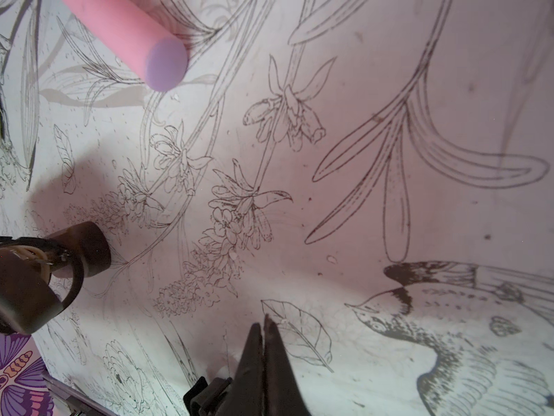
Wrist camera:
Input: In this picture, how far from the camera is the point at (178, 194)? (Unit: inches) Digits only.
Output: 5.9
Input: What distance is the point at (2, 179) from the camera at? (Unit: inches) Digits only.
Output: 12.7
Input: What's the range from the camera to the point at (187, 141)? (Unit: inches) Digits only.
Output: 5.3
Input: I'm trying to figure out if the point at (34, 182) or the point at (355, 123) is closer to the camera. Which?
Output: point at (355, 123)
Input: Compute the depth of the point at (470, 297) in camera coordinates. (Unit: inches) Digits only.
Output: 3.6
Input: Measure the straight-line distance from the point at (355, 123) to the point at (470, 297). (Unit: inches) Digits only.
Output: 2.9
Input: How far apart, point to point, are the point at (187, 141) and the point at (2, 179)? (Unit: inches) Digits only.
Output: 16.0
